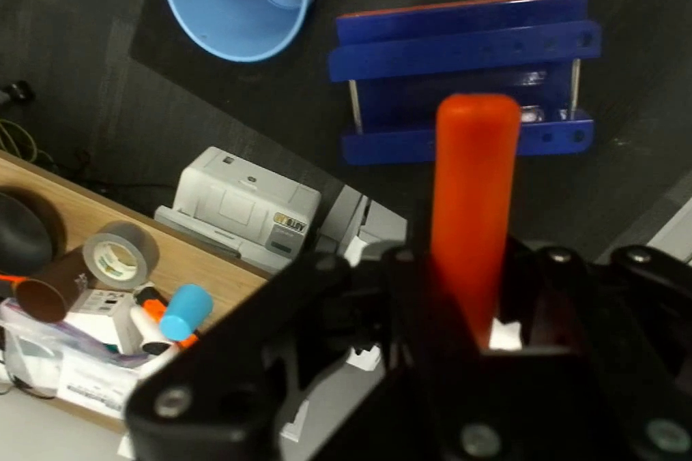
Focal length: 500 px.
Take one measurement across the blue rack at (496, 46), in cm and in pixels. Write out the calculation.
Physical size ≈ 18.2 cm
Edge pixels: (350, 89), (578, 71)
Size in pixels = sqrt((578 - 350)^2 + (89 - 71)^2) = 229 px
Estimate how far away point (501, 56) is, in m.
0.348
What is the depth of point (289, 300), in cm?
11.3
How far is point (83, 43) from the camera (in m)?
1.424
